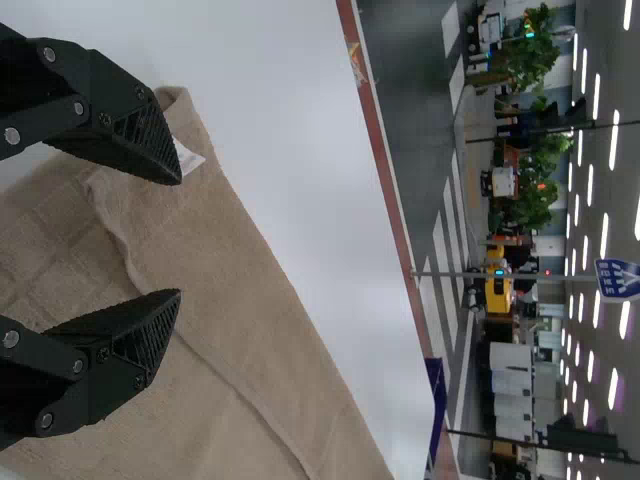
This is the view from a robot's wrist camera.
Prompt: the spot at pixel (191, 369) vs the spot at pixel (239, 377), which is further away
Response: spot at pixel (239, 377)

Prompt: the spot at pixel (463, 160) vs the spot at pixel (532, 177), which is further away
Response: spot at pixel (532, 177)

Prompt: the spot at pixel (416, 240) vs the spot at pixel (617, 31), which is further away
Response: spot at pixel (617, 31)

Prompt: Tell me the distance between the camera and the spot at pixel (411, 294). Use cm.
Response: 388

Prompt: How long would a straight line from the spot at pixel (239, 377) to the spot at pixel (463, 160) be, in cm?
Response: 723

